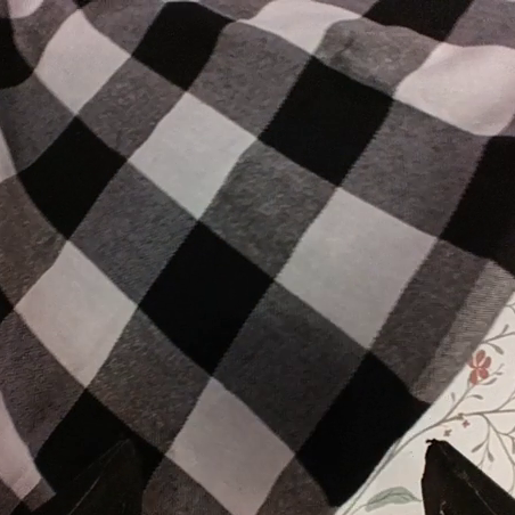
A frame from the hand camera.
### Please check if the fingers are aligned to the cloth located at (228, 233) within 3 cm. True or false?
false

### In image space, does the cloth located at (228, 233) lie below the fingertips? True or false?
false

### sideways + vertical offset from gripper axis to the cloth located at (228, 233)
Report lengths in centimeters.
2.1 cm left, then 3.5 cm up

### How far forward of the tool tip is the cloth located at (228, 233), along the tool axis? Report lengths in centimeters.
around 7.8 cm

